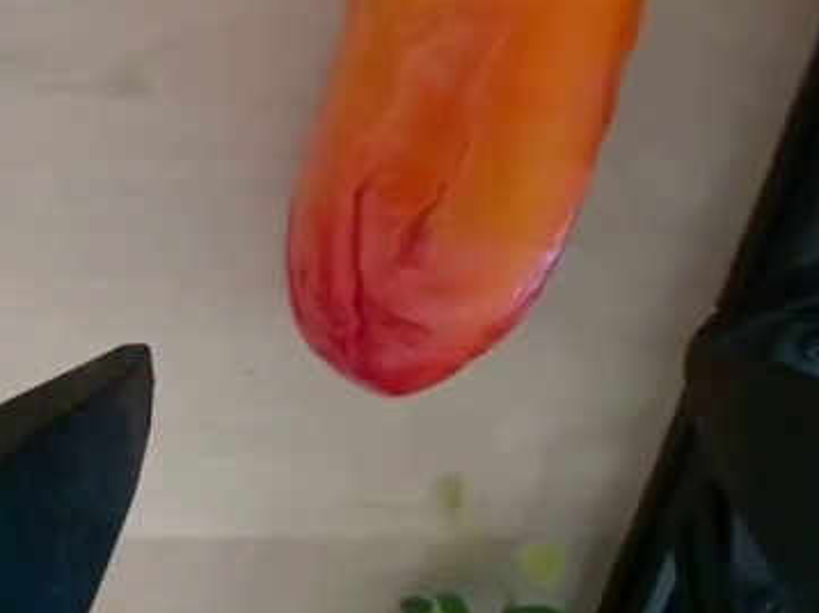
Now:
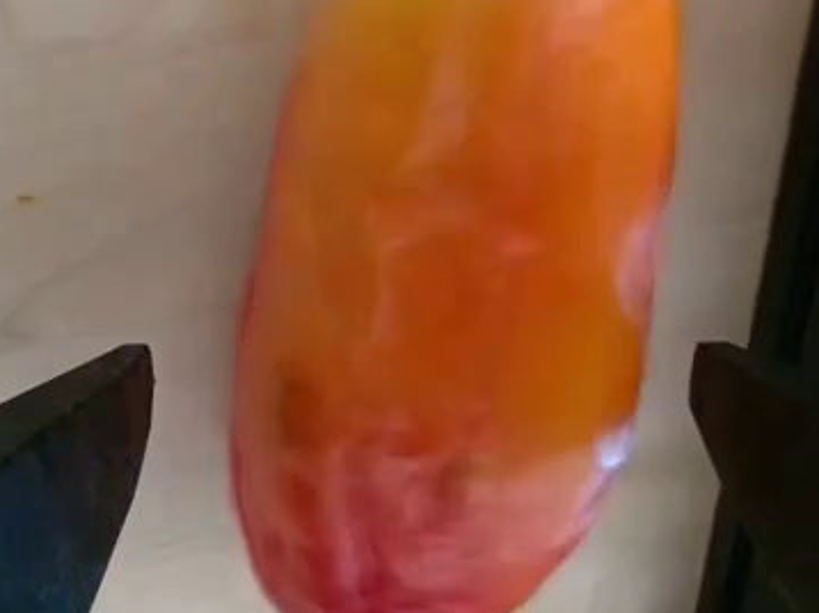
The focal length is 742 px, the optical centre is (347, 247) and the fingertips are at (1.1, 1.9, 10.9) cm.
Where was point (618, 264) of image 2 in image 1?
[572, 91]
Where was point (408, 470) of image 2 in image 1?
[394, 215]
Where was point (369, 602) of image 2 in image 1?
[357, 313]
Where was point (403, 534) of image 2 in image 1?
[384, 263]
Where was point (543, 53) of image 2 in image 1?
out of view
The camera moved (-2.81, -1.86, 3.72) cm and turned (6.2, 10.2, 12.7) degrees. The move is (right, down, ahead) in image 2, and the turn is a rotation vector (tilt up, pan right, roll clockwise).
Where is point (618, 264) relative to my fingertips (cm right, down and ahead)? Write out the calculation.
Match in image 1: (572, 91)
Lens distortion: small
Corrected for the turn = (572, 91) rotated by (-6.2, -10.2, -12.7) degrees = (403, 148)
Disparity in x = 403 - 618 = -215 px
Pixels from centre = 403 - 347 = 56 px
Depth = (focal length * move right - pixels from centre * move ahead) / disparity = (742 * (-2.81) - 56 * 3.72) / (-215) = (-2085.02 - 208.32) / (-215) = -2293.34 / (-215) = 10.7 cm
Right of the camera = (x - centre x) * depth / focal length = (618 - 347) * 10.7 / 742 = 3.9 cm
Down from the camera = (y - centre y) * depth / focal length = (264 - 247) * 10.7 / 742 = 0.2 cm
Offset = (right, down, depth) - fingertips = (3.9, 0.2, 10.7) - (1.1, 1.9, 10.9) = (2.8, -1.7, -0.2) cm
Would the fingertips close on that exact spot? maybe
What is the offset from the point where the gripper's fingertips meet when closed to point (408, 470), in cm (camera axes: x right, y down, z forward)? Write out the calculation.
Match in image 1: (394, 215)
Lens distortion: small
Corrected for the turn = (394, 215) rotated by (-6.2, -10.2, -12.7) degrees = (263, 300)
Disparity in y = 300 - 470 = -170 px
Pixels from centre = 300 - 247 = 53 px
Depth = (focal length * move down - pixels from centre * move ahead) / disparity = (742 * (-1.86) - 53 * 3.72) / (-170) = (-1380.12 - 197.16) / (-170) = -1577.28 / (-170) = 9.3 cm
Right of the camera = (x - centre x) * depth / focal length = (408 - 347) * 9.3 / 742 = 0.8 cm
Down from the camera = (y - centre y) * depth / focal length = (470 - 247) * 9.3 / 742 = 2.8 cm
Offset = (right, down, depth) - fingertips = (0.8, 2.8, 9.3) - (1.1, 1.9, 10.9) = (-0.3, 0.9, -1.6) cm
Would the fingertips close on that exact spot? yes
